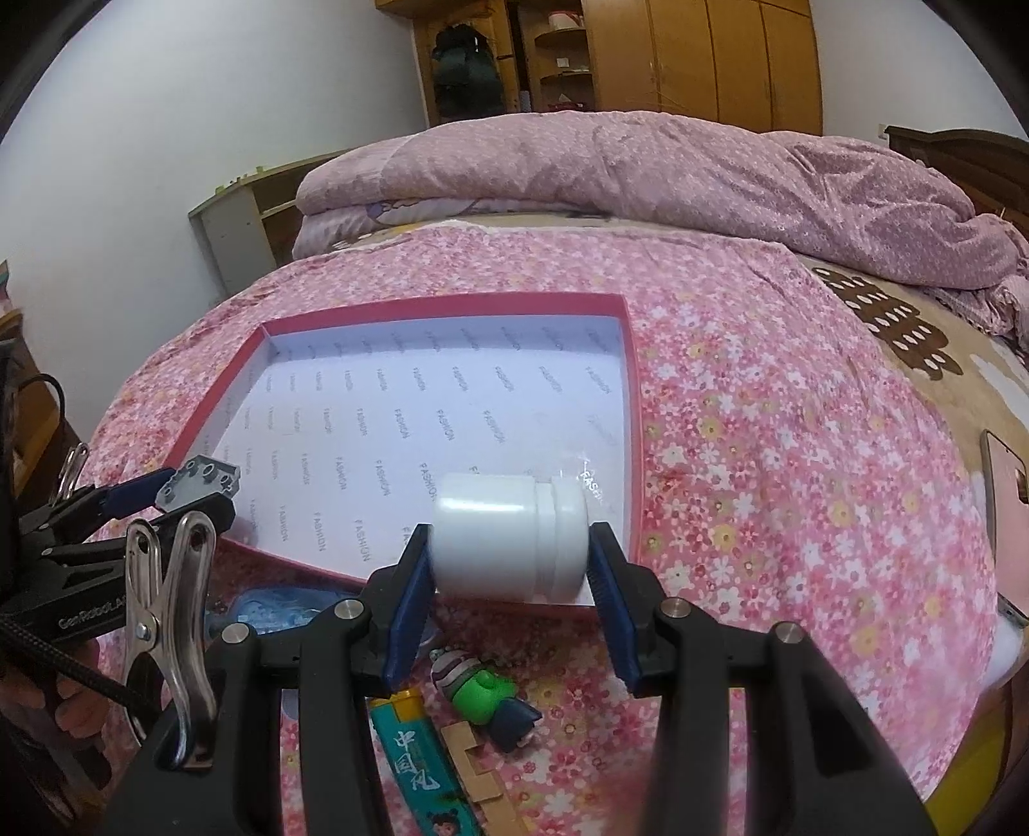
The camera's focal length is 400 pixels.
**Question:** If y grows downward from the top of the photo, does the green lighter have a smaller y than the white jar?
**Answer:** No.

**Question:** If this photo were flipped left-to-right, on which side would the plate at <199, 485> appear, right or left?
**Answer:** Right.

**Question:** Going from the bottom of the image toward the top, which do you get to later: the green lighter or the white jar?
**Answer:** The white jar.

